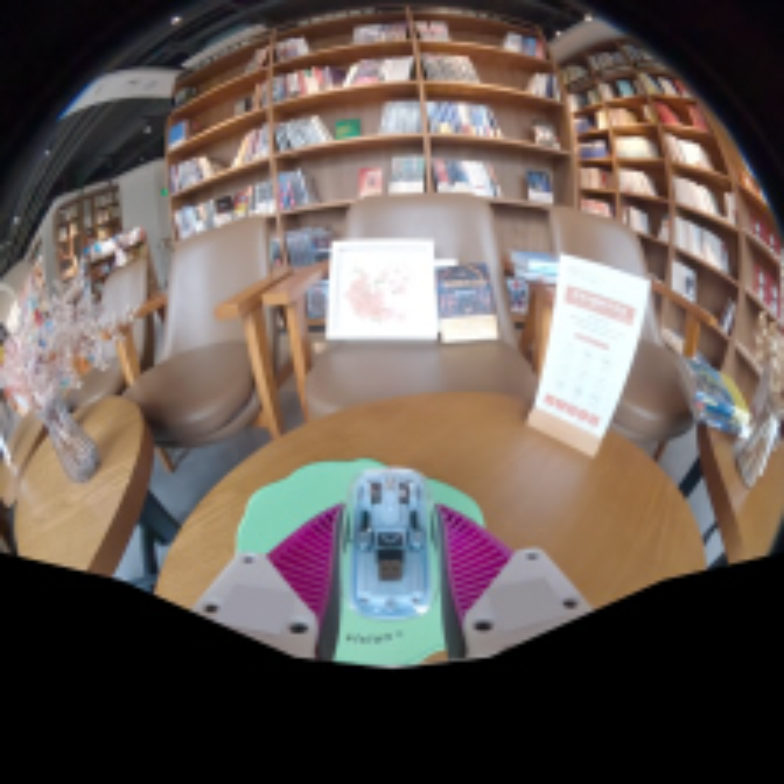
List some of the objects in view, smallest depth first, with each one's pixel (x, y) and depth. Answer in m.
white sign with stand: [596, 309]; 0.258 m
green mat: [281, 509]; 0.290 m
brown leather chair: [215, 376]; 0.739 m
book: [467, 302]; 0.788 m
brown leather chair: [460, 225]; 0.813 m
white framed picture: [379, 288]; 0.821 m
book: [537, 183]; 1.397 m
book: [372, 180]; 1.594 m

